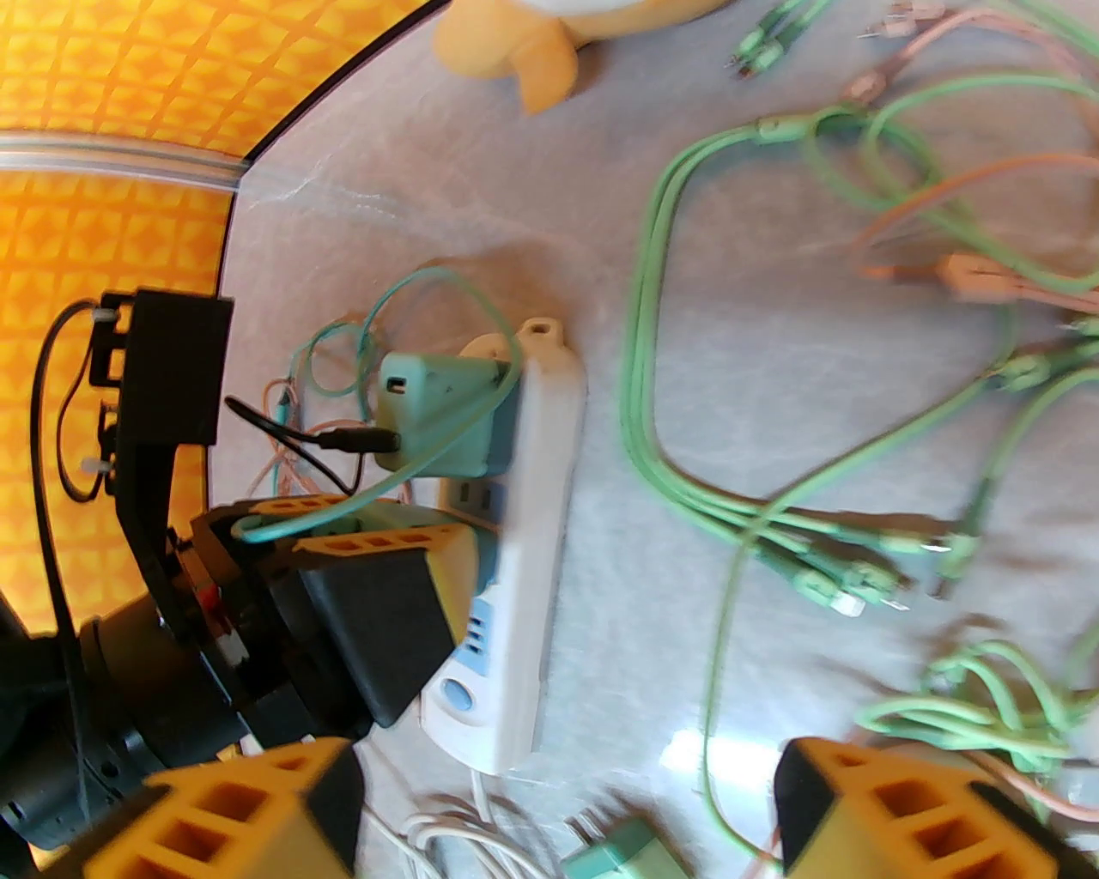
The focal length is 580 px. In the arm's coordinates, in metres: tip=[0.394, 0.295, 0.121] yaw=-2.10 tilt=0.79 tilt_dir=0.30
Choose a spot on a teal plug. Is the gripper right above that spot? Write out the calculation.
Teal plug: pixel (631, 852)
Where the gripper would land: (764, 616)
Error right in the picture: about -0.040 m
Error up in the picture: about -0.106 m
Picture right, in the arm's axes = (cos(yaw), sin(yaw)) = (cos(-2.10), sin(-2.10)) = (-0.505, -0.863)
Picture up, in the arm's axes = (-sin(yaw), cos(yaw)) = (0.863, -0.505)
Move = error right * picture right + error up * picture up = -0.040 * (-0.505, -0.863) + (-0.106) * (0.863, -0.505) = (-0.071, 0.088) m
Goal = tip + move = (0.394, 0.295) + (-0.071, 0.088) = (0.323, 0.383) m
Distance to move = sqrt((-0.071)^2 + 0.088^2) = 0.113 m
Lined up (within 0.02 m)? 0.113 >= 0.02, so no
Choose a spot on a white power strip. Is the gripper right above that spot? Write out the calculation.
White power strip: pixel (478, 709)
Where the gripper would land: (764, 616)
Error right in the picture: about -0.114 m
Error up in the picture: about -0.052 m
Picture right, in the arm's axes = (cos(yaw), sin(yaw)) = (cos(-2.10), sin(-2.10)) = (-0.505, -0.863)
Picture up, in the arm's axes = (-sin(yaw), cos(yaw)) = (0.863, -0.505)
Move = error right * picture right + error up * picture up = -0.114 * (-0.505, -0.863) + (-0.052) * (0.863, -0.505) = (0.013, 0.125) m
Goal = tip + move = (0.394, 0.295) + (0.013, 0.125) = (0.407, 0.420) m
Distance to move = sqrt(0.013^2 + 0.125^2) = 0.126 m
Lined up (within 0.02 m)? 0.126 >= 0.02, so no
